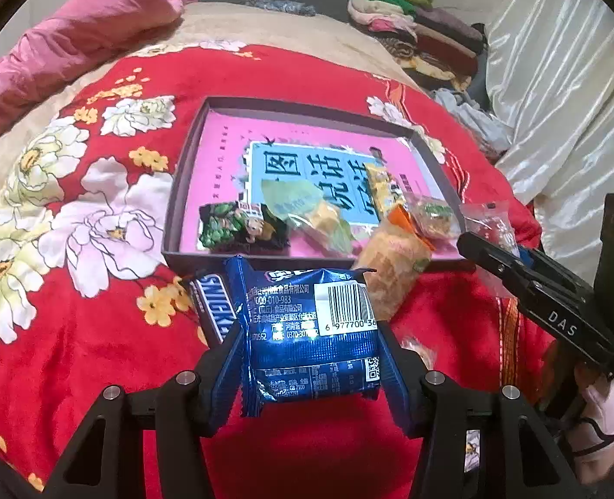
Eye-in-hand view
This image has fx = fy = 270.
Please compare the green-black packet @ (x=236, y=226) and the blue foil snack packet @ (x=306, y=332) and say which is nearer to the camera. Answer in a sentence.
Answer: Between the green-black packet @ (x=236, y=226) and the blue foil snack packet @ (x=306, y=332), the one more in the foreground is the blue foil snack packet.
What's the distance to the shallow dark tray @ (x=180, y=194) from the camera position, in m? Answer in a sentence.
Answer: Looking through the camera, the shallow dark tray @ (x=180, y=194) is about 0.207 meters away.
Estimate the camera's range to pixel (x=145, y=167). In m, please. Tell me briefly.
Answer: The z-distance from the camera to pixel (x=145, y=167) is 0.209 meters.
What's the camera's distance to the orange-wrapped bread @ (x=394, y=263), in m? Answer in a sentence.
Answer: The camera's distance to the orange-wrapped bread @ (x=394, y=263) comes out to 0.173 meters.
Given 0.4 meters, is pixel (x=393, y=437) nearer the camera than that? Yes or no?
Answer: Yes
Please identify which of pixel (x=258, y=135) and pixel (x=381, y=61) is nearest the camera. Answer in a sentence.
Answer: In the comparison between pixel (x=258, y=135) and pixel (x=381, y=61), the closer to the camera is pixel (x=258, y=135).
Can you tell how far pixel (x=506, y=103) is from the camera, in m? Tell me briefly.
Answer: The camera's distance to pixel (x=506, y=103) comes out to 1.185 meters.
